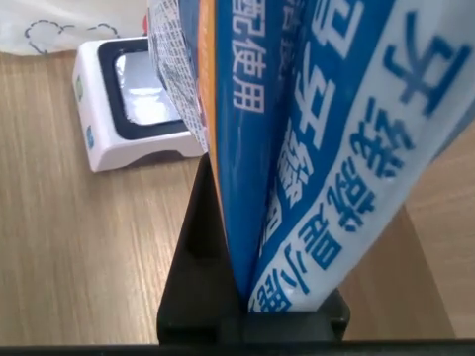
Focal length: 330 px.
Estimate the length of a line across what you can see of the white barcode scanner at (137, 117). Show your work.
Real size ≈ 10.4 cm
Edge pixels: (121, 40), (147, 164)
Size in pixels = √((147 − 121)² + (164 − 40)²) = 127 px
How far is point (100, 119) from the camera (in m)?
0.234
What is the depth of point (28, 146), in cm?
25.7
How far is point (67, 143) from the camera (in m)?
0.269
